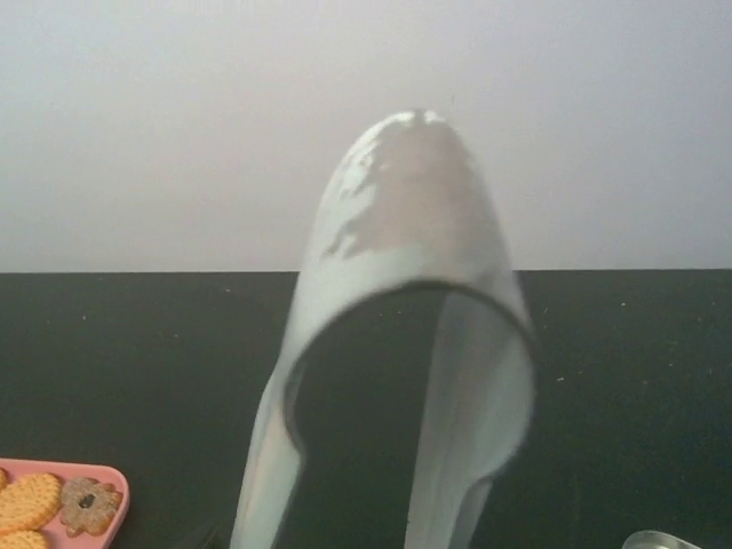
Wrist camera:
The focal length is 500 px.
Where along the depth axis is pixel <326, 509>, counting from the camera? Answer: 322 millimeters
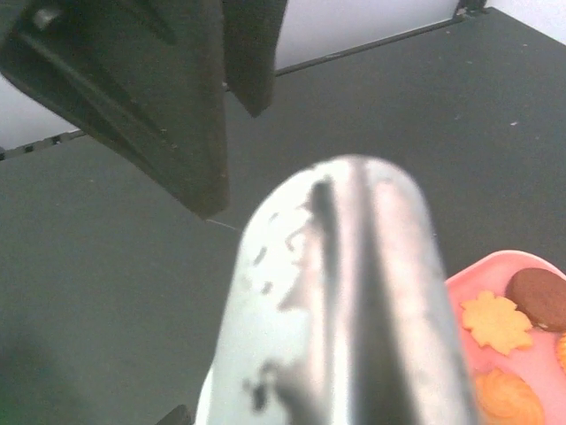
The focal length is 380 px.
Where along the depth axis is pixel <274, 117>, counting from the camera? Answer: 415 millimeters
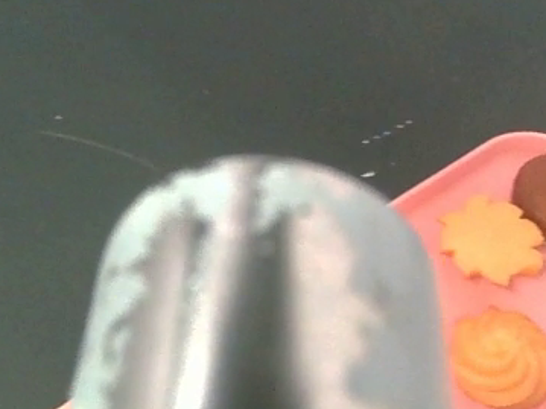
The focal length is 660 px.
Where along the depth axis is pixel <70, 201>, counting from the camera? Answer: 312 millimeters
